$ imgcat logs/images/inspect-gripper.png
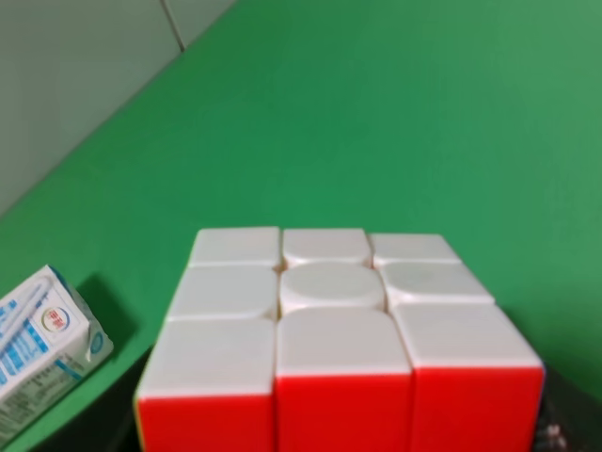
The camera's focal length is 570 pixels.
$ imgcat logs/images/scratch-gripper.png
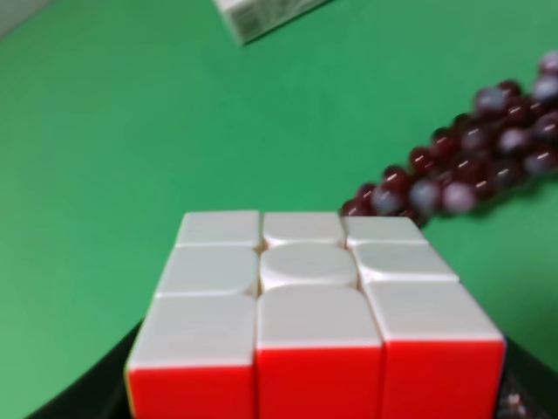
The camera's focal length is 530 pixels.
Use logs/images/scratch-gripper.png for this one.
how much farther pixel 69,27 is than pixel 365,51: 6cm
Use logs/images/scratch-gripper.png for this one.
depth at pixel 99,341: 35cm
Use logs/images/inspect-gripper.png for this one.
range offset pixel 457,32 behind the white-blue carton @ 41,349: 13cm
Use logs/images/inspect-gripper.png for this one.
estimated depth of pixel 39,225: 45cm
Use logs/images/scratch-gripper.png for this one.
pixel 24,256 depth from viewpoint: 38cm
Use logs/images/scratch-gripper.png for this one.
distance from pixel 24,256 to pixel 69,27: 19cm
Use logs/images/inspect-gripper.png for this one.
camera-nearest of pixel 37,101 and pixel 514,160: pixel 514,160
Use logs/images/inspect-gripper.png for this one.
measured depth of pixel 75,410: 36cm
